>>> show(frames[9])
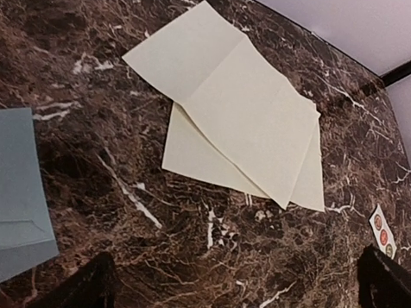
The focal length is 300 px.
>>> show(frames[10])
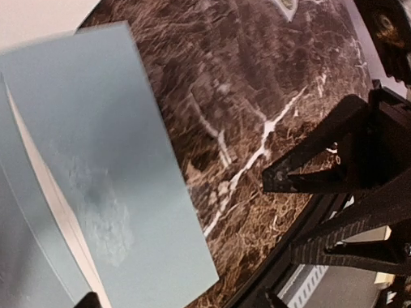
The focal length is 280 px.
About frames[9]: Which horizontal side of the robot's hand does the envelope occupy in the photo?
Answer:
Left.
